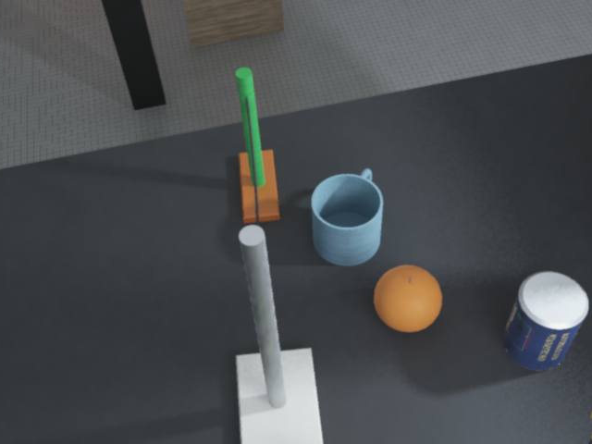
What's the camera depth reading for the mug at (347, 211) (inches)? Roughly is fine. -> 42 in
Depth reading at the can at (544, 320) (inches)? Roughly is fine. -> 33 in
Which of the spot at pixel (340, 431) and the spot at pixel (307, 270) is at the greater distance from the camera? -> the spot at pixel (307, 270)
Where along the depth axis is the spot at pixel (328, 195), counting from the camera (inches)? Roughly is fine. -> 40 in
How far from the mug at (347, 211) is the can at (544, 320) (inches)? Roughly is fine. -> 13 in
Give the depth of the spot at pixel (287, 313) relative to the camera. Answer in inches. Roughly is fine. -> 38 in
